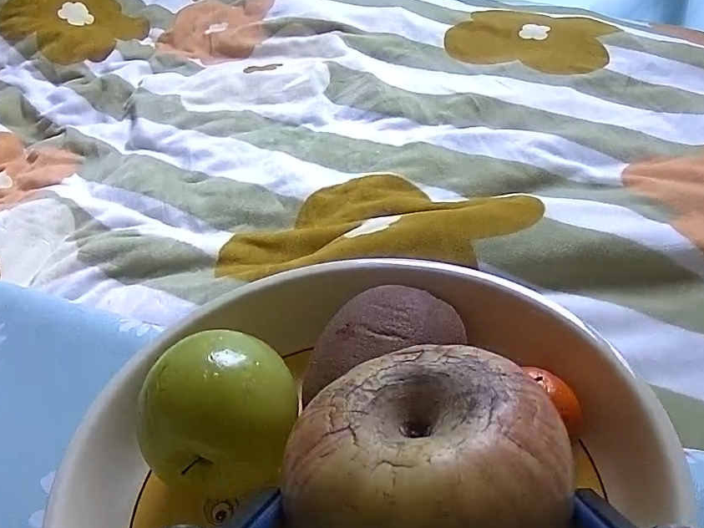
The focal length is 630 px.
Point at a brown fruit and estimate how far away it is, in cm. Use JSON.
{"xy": [381, 322], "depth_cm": 20.9}
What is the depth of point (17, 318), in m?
0.279
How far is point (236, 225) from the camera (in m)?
0.634
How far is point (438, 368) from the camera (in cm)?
13.3
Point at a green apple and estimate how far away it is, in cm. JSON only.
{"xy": [218, 404], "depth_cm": 17.5}
